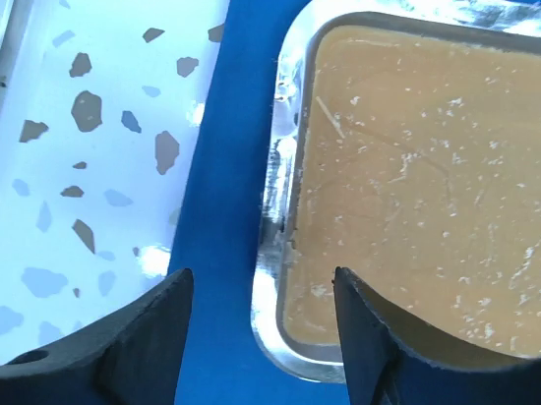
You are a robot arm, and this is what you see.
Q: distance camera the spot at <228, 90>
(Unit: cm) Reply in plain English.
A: Somewhere near 17.6 cm.
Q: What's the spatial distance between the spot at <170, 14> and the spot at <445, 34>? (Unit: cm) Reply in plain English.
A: They're about 12.5 cm apart.
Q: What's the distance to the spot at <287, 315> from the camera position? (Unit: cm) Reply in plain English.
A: About 19.2 cm.
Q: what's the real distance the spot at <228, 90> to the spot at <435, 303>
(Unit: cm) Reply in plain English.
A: My estimate is 14.7 cm.
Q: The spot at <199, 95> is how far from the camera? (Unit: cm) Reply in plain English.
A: About 18.2 cm from the camera.
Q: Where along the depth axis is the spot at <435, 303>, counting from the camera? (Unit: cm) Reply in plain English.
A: The camera is 19.3 cm from the spot at <435, 303>.
